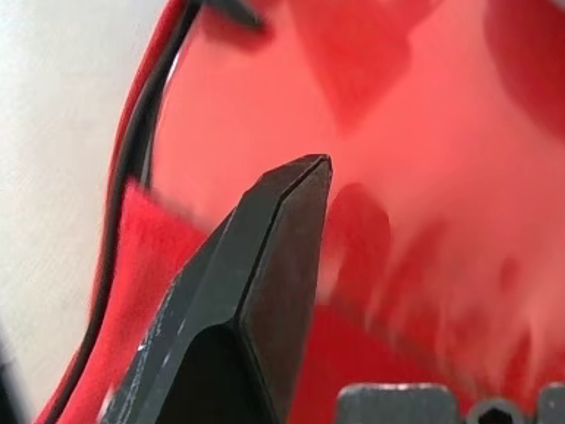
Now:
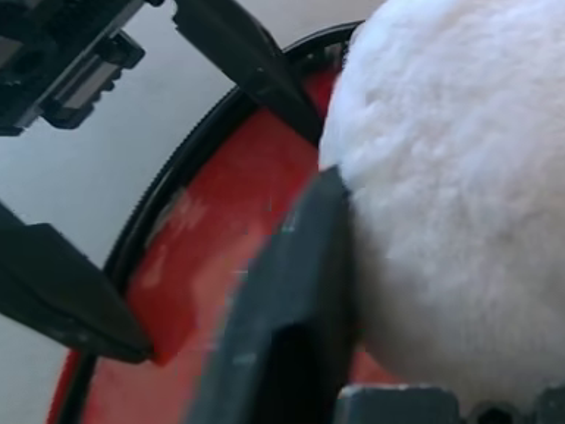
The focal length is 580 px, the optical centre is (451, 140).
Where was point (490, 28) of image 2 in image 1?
out of view
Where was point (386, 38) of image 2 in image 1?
out of view
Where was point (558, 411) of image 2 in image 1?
on the gripper
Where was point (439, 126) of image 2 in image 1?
out of view
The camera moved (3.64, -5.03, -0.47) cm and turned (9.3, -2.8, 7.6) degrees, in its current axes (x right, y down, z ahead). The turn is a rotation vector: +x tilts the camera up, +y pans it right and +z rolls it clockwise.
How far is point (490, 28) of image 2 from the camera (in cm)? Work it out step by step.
Match in image 1: out of view, so can't triangulate
Depth ≈ 10.4 cm
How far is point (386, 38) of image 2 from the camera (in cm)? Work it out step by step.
Match in image 1: out of view, so can't triangulate
Depth ≈ 11.2 cm
